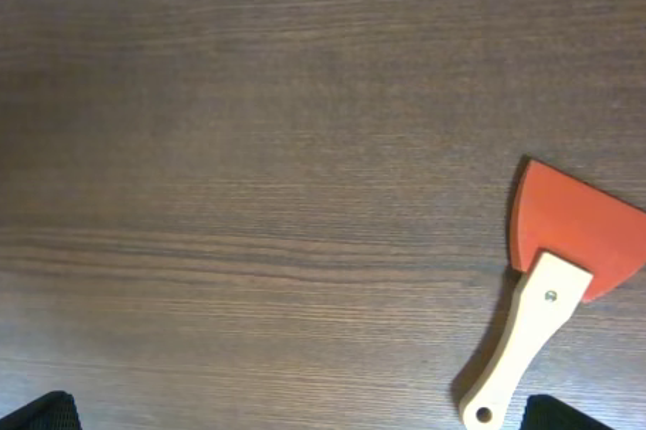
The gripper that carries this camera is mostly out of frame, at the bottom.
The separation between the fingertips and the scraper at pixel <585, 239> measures 28 cm.
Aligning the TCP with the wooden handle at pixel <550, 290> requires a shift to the right.
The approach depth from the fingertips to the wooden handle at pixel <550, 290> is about 19 cm.
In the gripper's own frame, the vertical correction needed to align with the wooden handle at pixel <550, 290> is 8 cm down.
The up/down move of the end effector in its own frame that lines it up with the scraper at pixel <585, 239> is 5 cm down.
